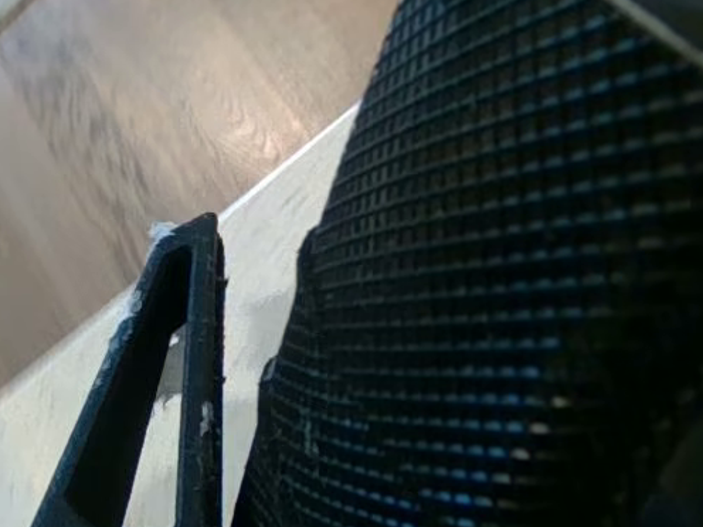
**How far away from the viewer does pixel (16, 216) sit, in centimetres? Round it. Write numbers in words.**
one hundred fifty-nine centimetres

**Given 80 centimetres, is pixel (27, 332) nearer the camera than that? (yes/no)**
no

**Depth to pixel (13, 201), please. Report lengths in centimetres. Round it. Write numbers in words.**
one hundred sixty centimetres

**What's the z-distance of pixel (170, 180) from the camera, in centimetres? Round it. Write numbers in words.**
one hundred fifty centimetres

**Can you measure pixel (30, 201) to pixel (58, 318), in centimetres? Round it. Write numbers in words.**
twenty-four centimetres

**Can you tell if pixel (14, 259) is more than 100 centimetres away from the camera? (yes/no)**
yes

